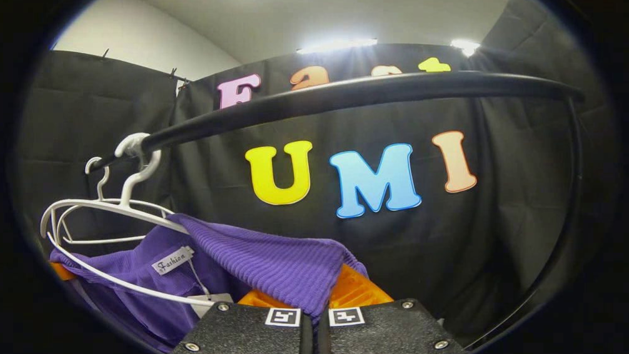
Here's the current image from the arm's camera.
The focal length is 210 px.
Work out whether the purple sweater near (x=264, y=261) or the surface at (x=255, y=221) is the more distant one. Tell me briefly.
=> The surface at (x=255, y=221).
Depth comparison between the surface at (x=391, y=251) and the surface at (x=322, y=13): which is farther? Tell me briefly.
=> Probably the surface at (x=322, y=13).
How far back from the lens is the surface at (x=476, y=166)? Give it in cm. Tell me briefly.
=> Maybe 70.9 cm.
Report the depth value at the surface at (x=439, y=69). Give it in cm. Tell me briefly.
=> That's 79.1 cm.
Give an estimate of the distance between the purple sweater near (x=264, y=261) and the surface at (x=322, y=13). Give it in cm. Tell me briefly.
=> I get 277.9 cm.
